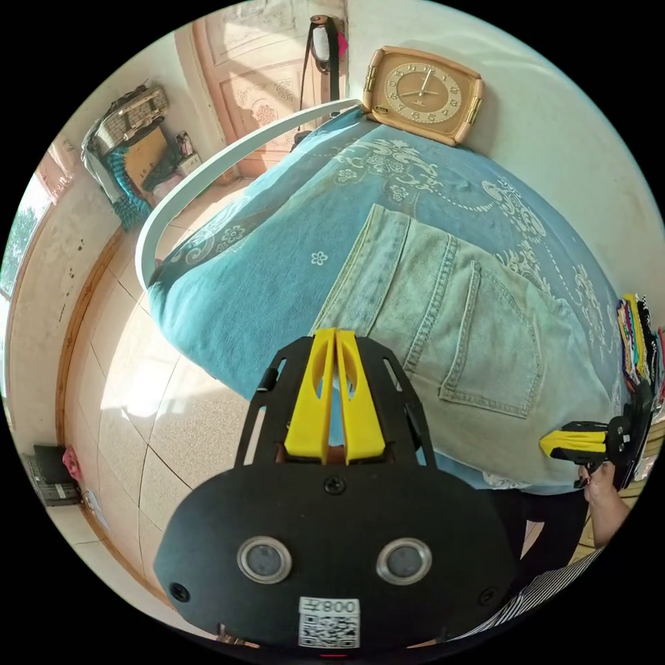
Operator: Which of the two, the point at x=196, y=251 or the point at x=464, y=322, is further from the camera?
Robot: the point at x=196, y=251
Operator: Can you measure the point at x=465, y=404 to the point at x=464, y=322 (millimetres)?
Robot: about 113 mm
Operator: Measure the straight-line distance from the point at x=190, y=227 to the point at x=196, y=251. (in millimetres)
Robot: about 1542 mm
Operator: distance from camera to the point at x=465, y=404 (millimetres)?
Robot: about 211 mm
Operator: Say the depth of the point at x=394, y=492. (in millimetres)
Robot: about 44 mm
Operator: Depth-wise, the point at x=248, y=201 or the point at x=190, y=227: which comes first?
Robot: the point at x=248, y=201
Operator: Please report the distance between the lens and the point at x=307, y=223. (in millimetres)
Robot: about 303 mm
